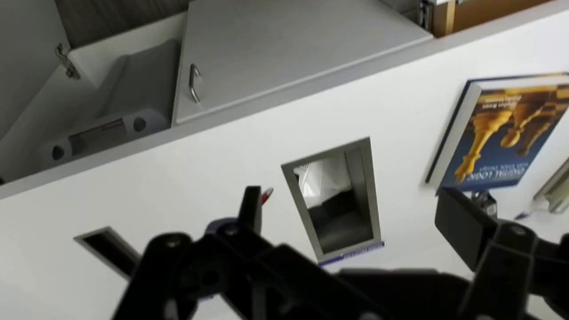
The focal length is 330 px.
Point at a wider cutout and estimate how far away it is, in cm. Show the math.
Pixel: (372, 191)
Edges: (299, 216), (375, 191)
Span in the image = sqrt((375 - 299)^2 + (216 - 191)^2) = 80 px
Real span ≈ 16.7 cm
Distance from the camera = focal length * real span / span in the image = 330 * 16.7 / 80 = 68.9 cm
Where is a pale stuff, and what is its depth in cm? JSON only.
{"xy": [325, 178], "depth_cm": 70.5}
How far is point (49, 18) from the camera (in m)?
1.05
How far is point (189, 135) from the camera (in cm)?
51.0
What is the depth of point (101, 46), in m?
1.14
